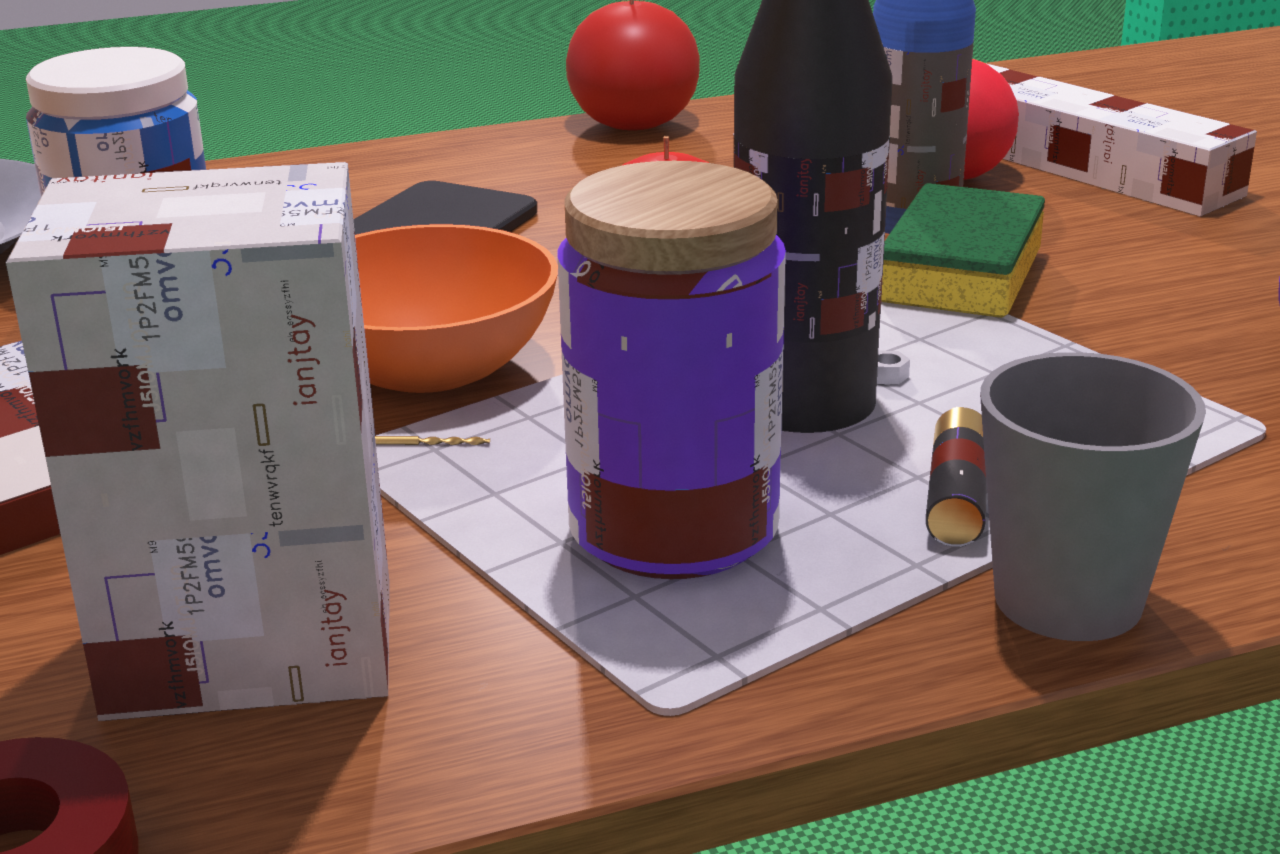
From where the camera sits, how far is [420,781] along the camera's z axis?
0.511 m

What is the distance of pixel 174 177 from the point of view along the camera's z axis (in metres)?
0.524

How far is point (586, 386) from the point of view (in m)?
0.574

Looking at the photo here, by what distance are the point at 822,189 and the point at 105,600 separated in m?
0.298

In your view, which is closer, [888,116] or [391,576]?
[391,576]

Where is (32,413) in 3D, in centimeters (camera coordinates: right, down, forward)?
(-24.0, -0.5, 68.4)

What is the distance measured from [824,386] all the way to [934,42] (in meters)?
0.243

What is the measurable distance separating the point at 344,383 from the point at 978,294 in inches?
15.00

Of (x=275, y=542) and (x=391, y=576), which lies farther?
(x=391, y=576)

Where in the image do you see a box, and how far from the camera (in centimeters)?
[1129, 145], 92.6 centimeters

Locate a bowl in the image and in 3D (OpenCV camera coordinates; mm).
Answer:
(448, 292), at (-88, -62, 793)

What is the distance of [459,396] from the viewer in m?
0.736

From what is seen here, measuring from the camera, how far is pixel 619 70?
100.7cm

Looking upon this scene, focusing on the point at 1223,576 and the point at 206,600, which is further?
the point at 1223,576

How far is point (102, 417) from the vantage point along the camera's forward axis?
1.612ft

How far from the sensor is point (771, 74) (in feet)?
2.086

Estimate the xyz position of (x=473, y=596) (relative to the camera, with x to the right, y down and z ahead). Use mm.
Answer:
(-58, 59, 599)

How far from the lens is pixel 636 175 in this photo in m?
0.585

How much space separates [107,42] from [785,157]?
4.414m
